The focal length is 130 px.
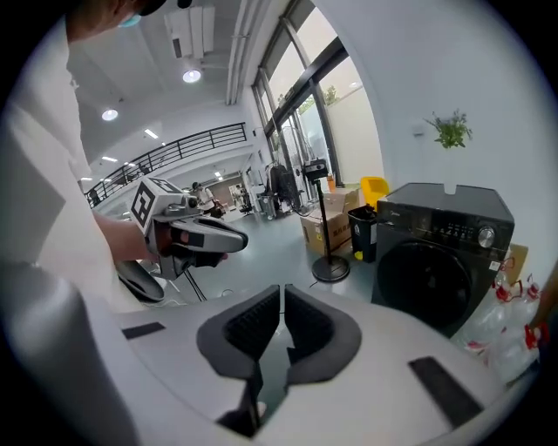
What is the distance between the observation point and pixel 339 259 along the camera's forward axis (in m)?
1.40

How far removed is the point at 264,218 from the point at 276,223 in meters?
0.90

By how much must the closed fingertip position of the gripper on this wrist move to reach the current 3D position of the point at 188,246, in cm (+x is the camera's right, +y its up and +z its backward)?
(-11.8, 2.3, -4.6)

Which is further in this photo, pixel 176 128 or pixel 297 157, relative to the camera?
pixel 176 128

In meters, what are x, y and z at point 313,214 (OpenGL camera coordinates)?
(0.408, 0.120, -1.747)

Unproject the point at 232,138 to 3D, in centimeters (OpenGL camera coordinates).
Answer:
(-181.5, 304.4, -411.1)

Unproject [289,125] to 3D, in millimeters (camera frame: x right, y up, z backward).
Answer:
(135, 2224, -2578)

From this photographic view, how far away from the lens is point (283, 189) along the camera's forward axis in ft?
10.89

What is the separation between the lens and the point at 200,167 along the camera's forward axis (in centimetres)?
432.5

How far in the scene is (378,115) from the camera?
2.681ft

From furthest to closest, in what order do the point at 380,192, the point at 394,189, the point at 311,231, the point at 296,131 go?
the point at 296,131 → the point at 311,231 → the point at 380,192 → the point at 394,189

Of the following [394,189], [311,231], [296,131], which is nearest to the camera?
[394,189]

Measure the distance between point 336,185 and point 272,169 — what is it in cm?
178.8

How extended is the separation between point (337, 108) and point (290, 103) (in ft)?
3.60

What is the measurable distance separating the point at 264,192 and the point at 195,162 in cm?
273.1

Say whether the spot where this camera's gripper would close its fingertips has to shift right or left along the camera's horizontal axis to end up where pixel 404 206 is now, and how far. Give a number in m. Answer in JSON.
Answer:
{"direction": "right", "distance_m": 0.499}

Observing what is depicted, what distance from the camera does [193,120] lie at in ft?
11.04

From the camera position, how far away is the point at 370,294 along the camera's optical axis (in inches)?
36.22

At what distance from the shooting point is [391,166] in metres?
0.94

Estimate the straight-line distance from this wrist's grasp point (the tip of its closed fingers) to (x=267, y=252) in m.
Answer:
2.04

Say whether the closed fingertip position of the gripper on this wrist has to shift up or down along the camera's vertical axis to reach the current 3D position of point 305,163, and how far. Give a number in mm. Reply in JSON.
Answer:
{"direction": "up", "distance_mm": 538}

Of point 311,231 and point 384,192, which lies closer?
point 384,192

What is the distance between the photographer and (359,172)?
161.7cm

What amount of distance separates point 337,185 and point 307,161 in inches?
49.07

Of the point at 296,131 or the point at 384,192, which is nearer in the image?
the point at 384,192

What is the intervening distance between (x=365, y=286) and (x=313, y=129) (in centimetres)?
248.1

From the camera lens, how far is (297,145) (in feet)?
8.46
